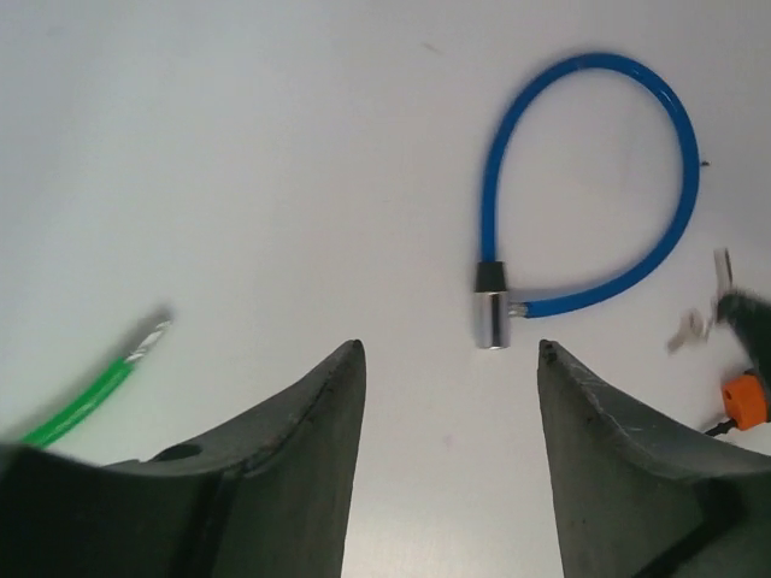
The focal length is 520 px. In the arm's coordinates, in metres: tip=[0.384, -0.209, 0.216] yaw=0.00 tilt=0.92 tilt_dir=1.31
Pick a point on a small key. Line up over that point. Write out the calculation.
Small key: pixel (690, 334)
Going straight down, the gripper lands at: (355, 317)
Offset right in the image ≈ 0.275 m
Offset up in the image ≈ -0.018 m
Image right, in the arm's axes = (cos(yaw), sin(yaw)) = (cos(0.00), sin(0.00)) = (1.000, 0.000)
Image up, in the arm's axes = (-sin(yaw), cos(yaw)) = (0.000, 1.000)
Move = offset right · image right + offset up · image up = 0.275 · (1.000, 0.000) + (-0.018) · (0.000, 1.000) = (0.275, -0.018) m
Target = tip + move = (0.384, -0.209) + (0.275, -0.018) = (0.659, -0.227) m
Distance to move = √(0.275² + (-0.018)²) = 0.276 m
Lined up before the move (within 0.02 m)? 0.276 ≥ 0.02, so no
